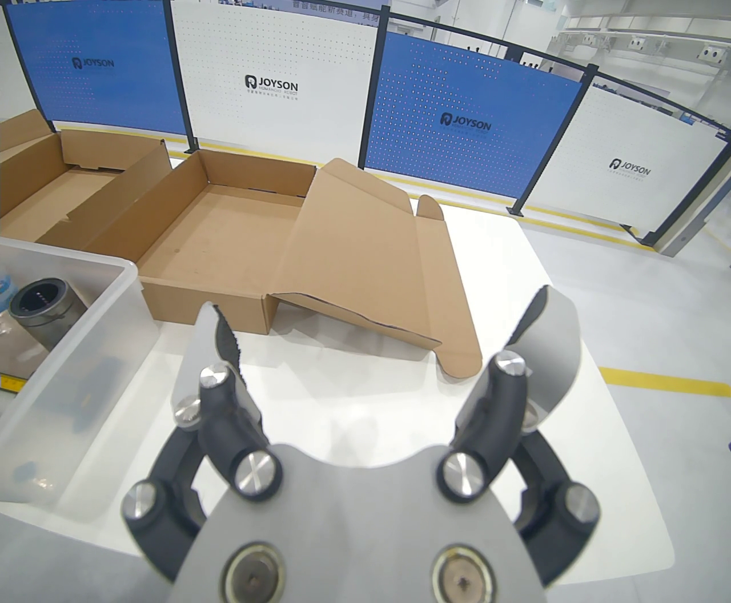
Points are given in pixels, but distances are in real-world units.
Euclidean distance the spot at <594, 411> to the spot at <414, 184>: 235 centimetres
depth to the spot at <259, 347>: 30 centimetres
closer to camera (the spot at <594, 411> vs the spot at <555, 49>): the spot at <594, 411>
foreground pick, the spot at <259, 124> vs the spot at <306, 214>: the spot at <306, 214>
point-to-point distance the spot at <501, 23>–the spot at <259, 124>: 215 centimetres
